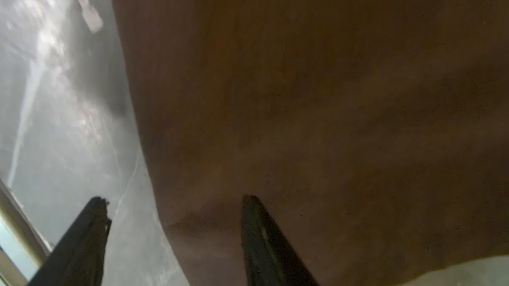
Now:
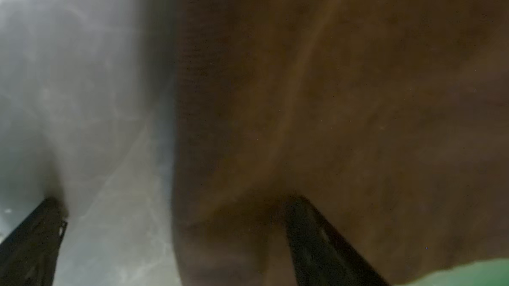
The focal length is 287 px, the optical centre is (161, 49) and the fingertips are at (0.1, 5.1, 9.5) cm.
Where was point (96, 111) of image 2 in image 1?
[102, 151]
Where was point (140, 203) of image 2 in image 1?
[149, 217]
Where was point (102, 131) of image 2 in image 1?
[109, 164]
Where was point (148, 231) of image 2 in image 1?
[160, 242]
